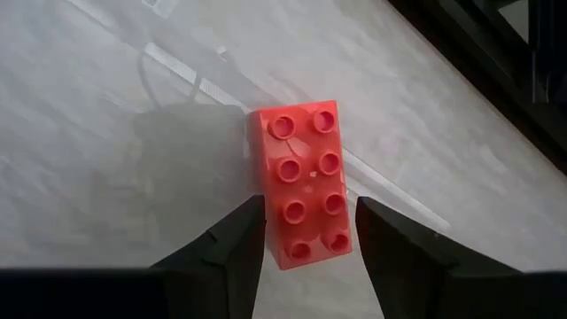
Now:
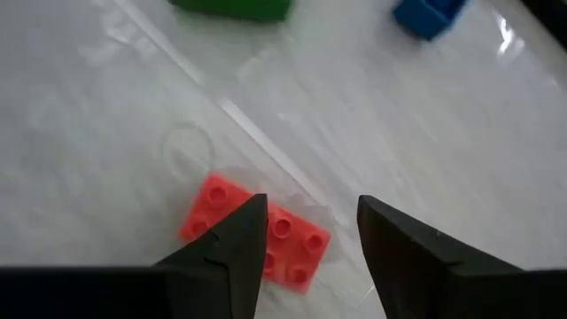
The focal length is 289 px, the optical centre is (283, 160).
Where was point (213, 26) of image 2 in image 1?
out of view
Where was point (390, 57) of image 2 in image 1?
out of view
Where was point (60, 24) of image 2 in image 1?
out of view
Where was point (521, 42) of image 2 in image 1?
out of view
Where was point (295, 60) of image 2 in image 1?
out of view
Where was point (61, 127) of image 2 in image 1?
out of view
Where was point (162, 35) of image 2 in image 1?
out of view
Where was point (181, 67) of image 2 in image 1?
out of view
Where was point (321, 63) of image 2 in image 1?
out of view
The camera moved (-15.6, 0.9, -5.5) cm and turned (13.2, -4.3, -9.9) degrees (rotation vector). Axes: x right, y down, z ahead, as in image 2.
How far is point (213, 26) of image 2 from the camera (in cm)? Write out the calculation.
Same point in image 1: out of view, so can't triangulate
Depth ≈ 15.8 cm
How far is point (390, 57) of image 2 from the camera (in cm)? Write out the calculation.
Same point in image 1: out of view, so can't triangulate
Depth ≈ 17.5 cm
